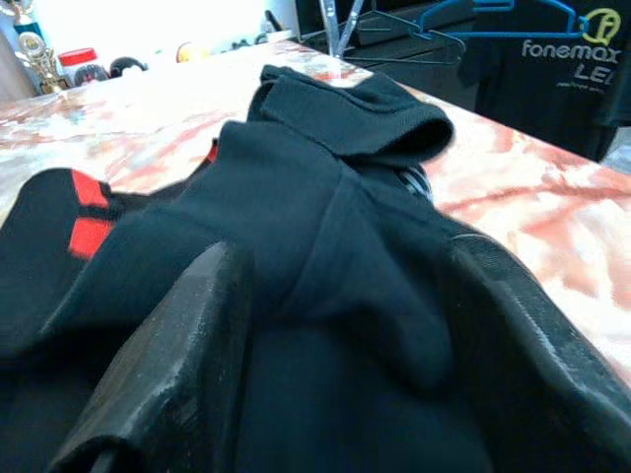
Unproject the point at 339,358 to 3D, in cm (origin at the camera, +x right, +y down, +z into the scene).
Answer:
(0.6, 3.8, 12.2)

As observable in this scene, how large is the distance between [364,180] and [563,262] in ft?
0.405

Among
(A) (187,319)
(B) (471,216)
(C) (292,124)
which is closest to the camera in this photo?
(A) (187,319)

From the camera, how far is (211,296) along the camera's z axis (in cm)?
6.9

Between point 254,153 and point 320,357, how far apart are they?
9.3cm

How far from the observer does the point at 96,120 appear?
21.51 inches

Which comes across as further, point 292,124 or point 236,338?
point 292,124

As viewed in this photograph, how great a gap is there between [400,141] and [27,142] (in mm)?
518

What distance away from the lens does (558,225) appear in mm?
232

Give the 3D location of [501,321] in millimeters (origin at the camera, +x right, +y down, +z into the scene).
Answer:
(31, 15, 67)

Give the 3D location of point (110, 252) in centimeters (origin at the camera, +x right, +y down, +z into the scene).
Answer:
(-5.5, 0.5, 10.4)

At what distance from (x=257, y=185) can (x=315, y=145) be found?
0.049 meters

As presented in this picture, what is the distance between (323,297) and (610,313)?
0.144 metres

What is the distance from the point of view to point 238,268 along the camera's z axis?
8.4cm

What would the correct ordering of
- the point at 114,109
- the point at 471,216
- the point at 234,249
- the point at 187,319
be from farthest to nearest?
1. the point at 114,109
2. the point at 471,216
3. the point at 234,249
4. the point at 187,319

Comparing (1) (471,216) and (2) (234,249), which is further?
(1) (471,216)

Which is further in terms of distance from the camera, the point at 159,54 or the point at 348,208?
the point at 159,54

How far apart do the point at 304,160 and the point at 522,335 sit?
0.125m

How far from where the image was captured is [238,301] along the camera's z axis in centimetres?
8.0

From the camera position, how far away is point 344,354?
0.402ft

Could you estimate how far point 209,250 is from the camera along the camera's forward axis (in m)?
0.089

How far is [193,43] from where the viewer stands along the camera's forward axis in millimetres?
1224

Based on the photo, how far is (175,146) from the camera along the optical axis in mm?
422
